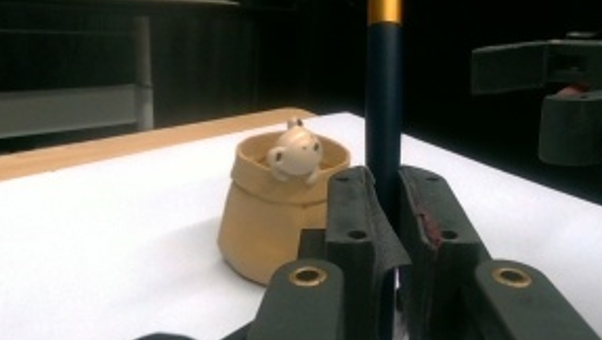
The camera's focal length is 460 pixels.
is point x=131, y=38 more distant from the lens than point x=240, y=225
[1] Yes
[2] No
[1]
Where along the depth axis is point x=173, y=91, counting from the camera?
[1] 321.8 cm
[2] 131.4 cm
[3] 205.7 cm
[3]
What is the Euclidean distance between point x=105, y=200 and point x=187, y=177?
[1] 4.2 cm
[2] 7.6 cm
[2]
how far away is point x=240, y=225 from point x=36, y=198
[1] 18.2 cm
[2] 27.3 cm
[1]
When you look at this photo, can you tell me which of the two, point x=342, y=5 or point x=105, y=200, is positioned farther away from the camera that took it?
[1] point x=105, y=200
[2] point x=342, y=5
[2]
What distance separates point x=187, y=177 from the camera?
[1] 20.1 cm
[2] 42.3 cm
[2]
Tell me the distance from the viewpoint to point x=36, y=198.
[1] 36.1 cm
[2] 144.6 cm
[3] 18.1 cm
[4] 72.3 cm
[1]
